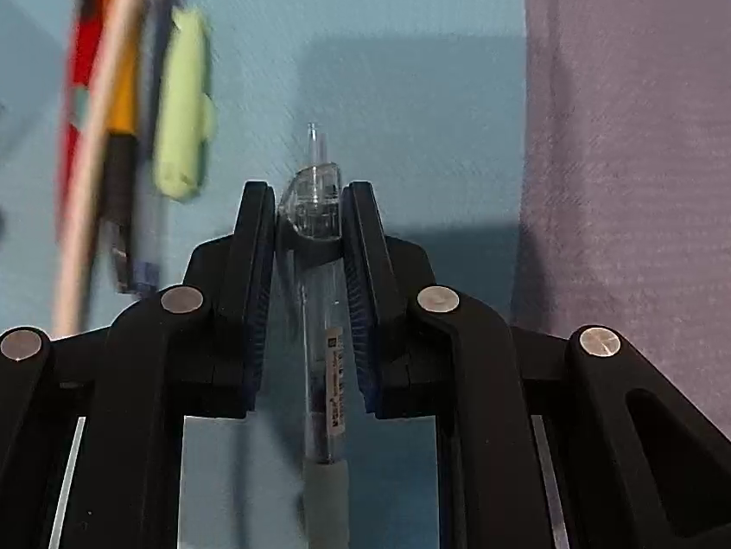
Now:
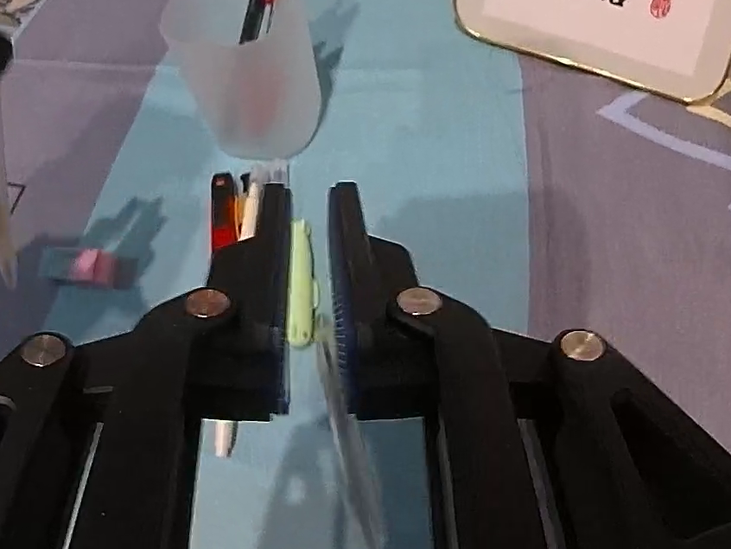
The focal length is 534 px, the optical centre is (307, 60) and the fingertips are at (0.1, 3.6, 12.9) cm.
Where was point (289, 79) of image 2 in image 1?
out of view
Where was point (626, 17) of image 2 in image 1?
out of view
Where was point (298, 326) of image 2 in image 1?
[175, 163]
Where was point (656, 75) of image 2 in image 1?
out of view
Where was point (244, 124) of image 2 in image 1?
out of view
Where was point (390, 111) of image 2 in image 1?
out of view
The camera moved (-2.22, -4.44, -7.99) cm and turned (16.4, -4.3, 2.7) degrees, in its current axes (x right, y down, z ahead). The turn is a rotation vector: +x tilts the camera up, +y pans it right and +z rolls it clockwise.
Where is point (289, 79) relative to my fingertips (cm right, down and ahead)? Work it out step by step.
Same point in image 1: out of view, so can't triangulate
Depth by eye ≈ 27.6 cm
Right of the camera = (x − centre x) × depth / focal length = (289 − 307) × 27.6 / 534 = -0.9 cm
Down from the camera = (y − centre y) × depth / focal length = (79 − 60) × 27.6 / 534 = 1.0 cm
From the fingertips = (right, down, depth) − fingertips = (-0.9, 1.0, 27.6) − (0.1, 3.6, 12.9) = (-1.0, -2.6, 14.7) cm
Is that point where the fingertips would close? no
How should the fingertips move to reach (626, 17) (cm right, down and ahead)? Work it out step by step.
Same point in image 1: out of view, so can't triangulate
Depth by eye ≈ 28.6 cm
Right of the camera ≈ 19.7 cm
Down from the camera ≈ -2.6 cm
From the fingertips = (right, down, depth) − fingertips = (19.7, -2.6, 28.6) − (0.1, 3.6, 12.9) = (19.6, -6.2, 15.7) cm
Is that point where the fingertips would close? no
